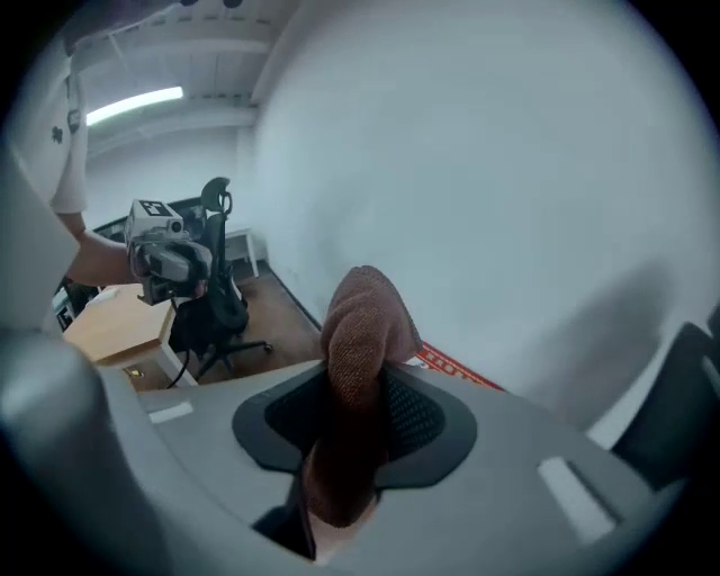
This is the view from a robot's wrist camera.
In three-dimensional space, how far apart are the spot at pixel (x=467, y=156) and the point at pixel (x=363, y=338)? 46 centimeters.
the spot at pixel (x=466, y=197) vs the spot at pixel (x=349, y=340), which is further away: The spot at pixel (x=466, y=197).
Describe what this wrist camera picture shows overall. A fisheye view of an indoor room with pale walls, where a brown fabric item is held between the dark jaws of a gripper in the foreground. On the left, a person's arm is near another gripper-like device, with a wooden-topped desk and a black office chair nearby. A lit strip light is on the ceiling, and a shadow falls on the large blank wall to the right.
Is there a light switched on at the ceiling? Yes, a long strip light is lit.
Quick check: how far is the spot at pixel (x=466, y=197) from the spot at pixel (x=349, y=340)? 42 centimeters.
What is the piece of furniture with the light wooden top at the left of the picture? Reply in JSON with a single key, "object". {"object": "desk"}
